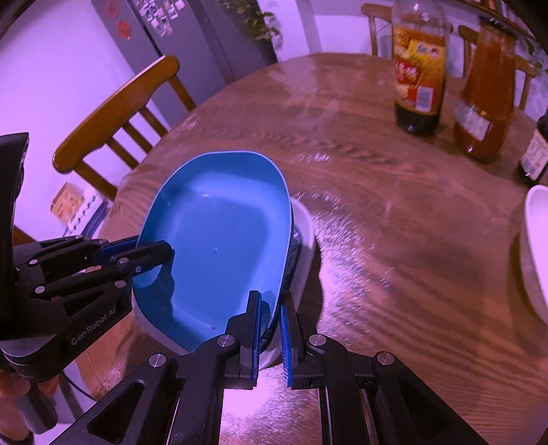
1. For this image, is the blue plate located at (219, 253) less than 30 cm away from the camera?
Yes.
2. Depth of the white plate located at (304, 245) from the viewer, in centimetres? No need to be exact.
15 cm.
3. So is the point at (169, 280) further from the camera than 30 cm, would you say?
No.
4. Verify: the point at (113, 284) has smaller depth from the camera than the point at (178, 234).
Yes.
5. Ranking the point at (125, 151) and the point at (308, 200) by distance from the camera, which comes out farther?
The point at (125, 151).
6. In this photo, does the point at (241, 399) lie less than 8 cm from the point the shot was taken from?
No.
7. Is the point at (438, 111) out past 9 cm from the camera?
Yes.
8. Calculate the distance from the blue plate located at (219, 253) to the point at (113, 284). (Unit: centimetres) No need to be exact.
8 cm.
